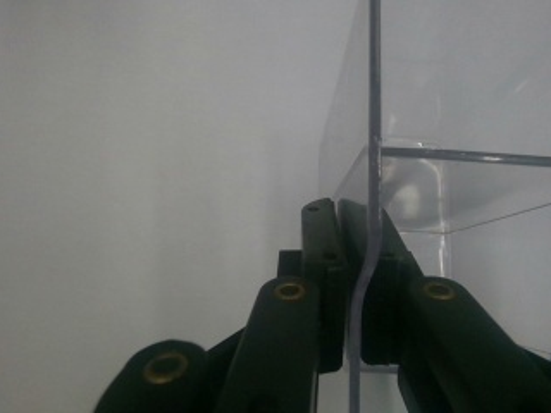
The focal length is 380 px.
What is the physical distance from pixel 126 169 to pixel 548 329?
0.244 metres

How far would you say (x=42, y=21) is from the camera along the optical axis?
21.4 centimetres

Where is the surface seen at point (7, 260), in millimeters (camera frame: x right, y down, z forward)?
(-123, 25, 179)

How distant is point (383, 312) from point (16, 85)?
21.9 cm

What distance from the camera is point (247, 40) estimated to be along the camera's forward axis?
0.226 meters

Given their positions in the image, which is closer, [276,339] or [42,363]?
[276,339]

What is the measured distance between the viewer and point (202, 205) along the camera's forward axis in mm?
196

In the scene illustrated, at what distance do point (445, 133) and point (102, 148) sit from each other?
196 mm

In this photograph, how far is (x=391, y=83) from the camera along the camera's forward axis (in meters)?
0.227

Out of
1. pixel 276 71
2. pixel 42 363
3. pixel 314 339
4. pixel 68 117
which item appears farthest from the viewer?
pixel 276 71

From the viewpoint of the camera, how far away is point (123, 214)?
0.625 ft

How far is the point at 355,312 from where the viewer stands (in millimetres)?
75

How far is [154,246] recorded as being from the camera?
0.617 feet

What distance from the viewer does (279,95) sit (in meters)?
0.218

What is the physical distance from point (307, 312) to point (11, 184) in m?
0.184

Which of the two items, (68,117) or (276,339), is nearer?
(276,339)

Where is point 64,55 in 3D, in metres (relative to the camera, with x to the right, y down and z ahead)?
(-0.114, -0.082, 0.210)

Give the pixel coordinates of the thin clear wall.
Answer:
[374, 129]
